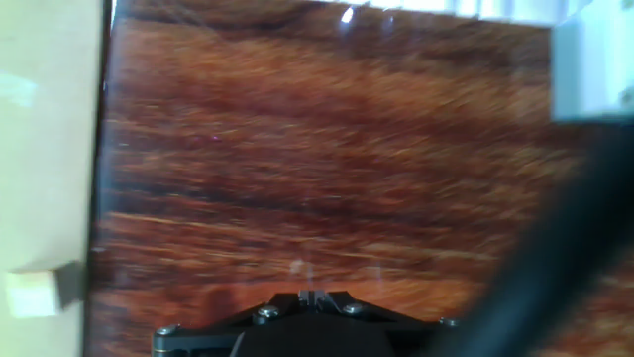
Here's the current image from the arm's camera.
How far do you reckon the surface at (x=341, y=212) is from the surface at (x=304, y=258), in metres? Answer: 0.044
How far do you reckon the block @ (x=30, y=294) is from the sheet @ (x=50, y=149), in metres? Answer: 0.102
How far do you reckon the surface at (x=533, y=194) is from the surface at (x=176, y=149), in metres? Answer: 0.265
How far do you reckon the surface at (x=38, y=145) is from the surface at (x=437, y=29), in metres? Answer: 0.304
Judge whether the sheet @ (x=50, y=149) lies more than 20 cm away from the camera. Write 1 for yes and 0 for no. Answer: 1
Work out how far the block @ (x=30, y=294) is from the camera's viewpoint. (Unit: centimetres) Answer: 30.0
